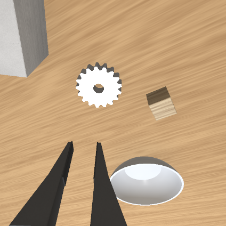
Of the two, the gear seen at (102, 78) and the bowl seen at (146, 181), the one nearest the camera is the gear.
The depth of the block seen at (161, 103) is 20.3 cm.
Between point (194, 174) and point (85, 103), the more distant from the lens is point (194, 174).
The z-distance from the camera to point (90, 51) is 19.5 cm.
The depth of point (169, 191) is 30.7 cm.
